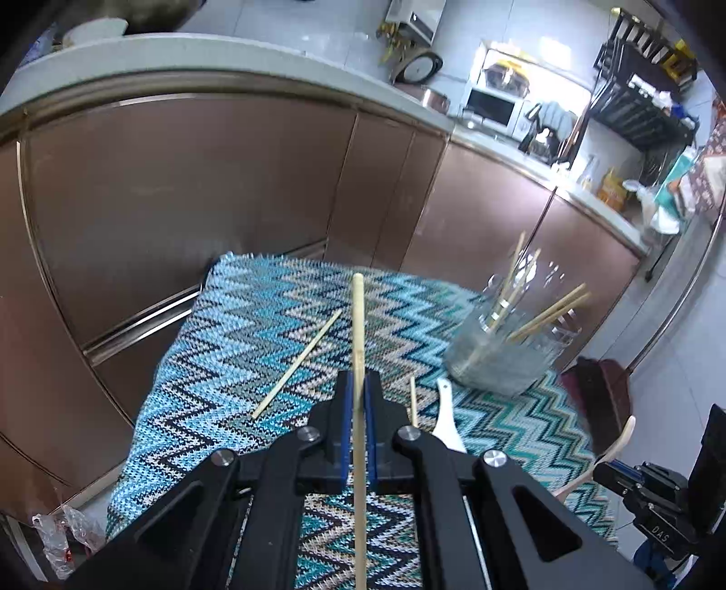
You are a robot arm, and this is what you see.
distance from camera to the zigzag cloth @ 227,363 (millimetres): 281
point 211,154 z distance from camera (millimetres): 297
the wooden chopstick @ 357,318 depth estimate (millimetres): 134
the white spoon @ 447,422 depth value (millimetres): 281
camera range to point 279,472 (millimetres): 60
